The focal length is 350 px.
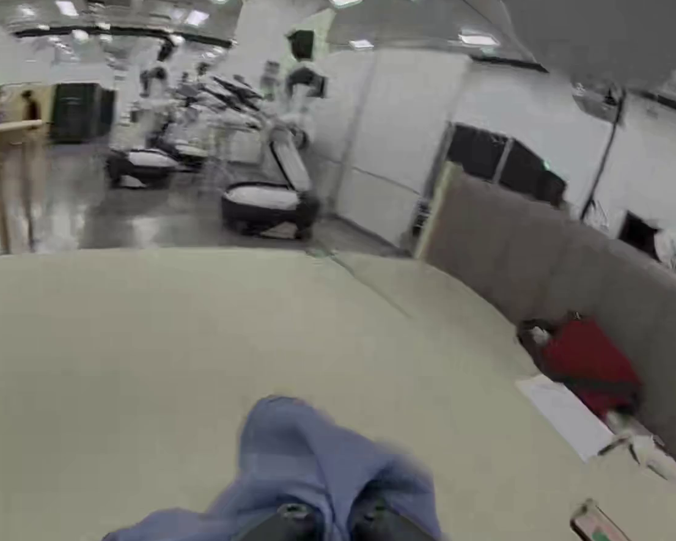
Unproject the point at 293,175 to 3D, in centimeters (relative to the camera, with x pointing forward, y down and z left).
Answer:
(243.5, -68.8, 31.1)

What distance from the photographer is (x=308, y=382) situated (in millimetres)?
474

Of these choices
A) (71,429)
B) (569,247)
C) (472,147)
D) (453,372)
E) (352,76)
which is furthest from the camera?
(472,147)

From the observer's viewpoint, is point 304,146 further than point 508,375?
Yes

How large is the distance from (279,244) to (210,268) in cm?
165.8

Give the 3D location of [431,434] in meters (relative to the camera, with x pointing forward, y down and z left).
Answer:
(0.431, 0.223, -0.132)

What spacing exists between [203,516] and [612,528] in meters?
0.548

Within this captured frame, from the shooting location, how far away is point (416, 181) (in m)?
2.697

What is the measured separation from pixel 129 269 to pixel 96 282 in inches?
3.38

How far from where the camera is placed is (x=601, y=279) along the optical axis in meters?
0.700

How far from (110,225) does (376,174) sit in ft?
7.148

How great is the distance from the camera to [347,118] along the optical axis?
3232 millimetres

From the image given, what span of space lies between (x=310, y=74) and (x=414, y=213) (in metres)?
1.312

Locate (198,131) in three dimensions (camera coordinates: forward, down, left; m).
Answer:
(4.213, -1.905, 1.803)

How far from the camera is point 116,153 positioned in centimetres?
280.7

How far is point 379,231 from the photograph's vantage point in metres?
3.019

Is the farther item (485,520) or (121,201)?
(121,201)

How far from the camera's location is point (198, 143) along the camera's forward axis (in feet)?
14.016

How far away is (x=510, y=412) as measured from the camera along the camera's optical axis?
0.519 meters

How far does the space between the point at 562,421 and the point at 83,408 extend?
2.530 ft

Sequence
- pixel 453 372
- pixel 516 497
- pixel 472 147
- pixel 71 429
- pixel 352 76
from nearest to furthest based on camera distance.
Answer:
pixel 71 429 → pixel 516 497 → pixel 453 372 → pixel 352 76 → pixel 472 147

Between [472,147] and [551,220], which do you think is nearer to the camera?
[551,220]

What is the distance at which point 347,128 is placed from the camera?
3.236 m
